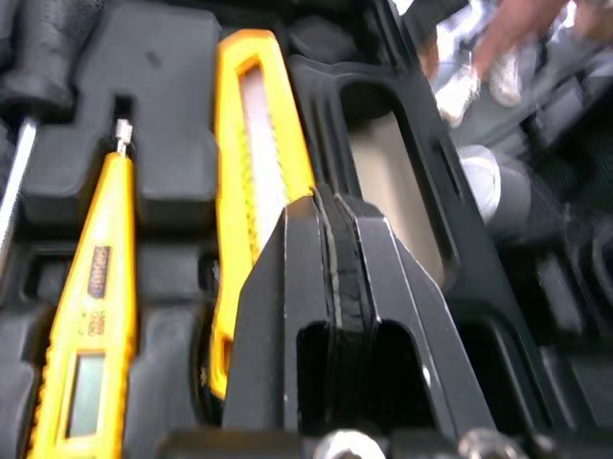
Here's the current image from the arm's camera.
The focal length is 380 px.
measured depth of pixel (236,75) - 0.14 meters
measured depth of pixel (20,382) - 0.08 meters
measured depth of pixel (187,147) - 0.12 meters
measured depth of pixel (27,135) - 0.11 meters
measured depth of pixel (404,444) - 0.05 meters
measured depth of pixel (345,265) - 0.06 meters
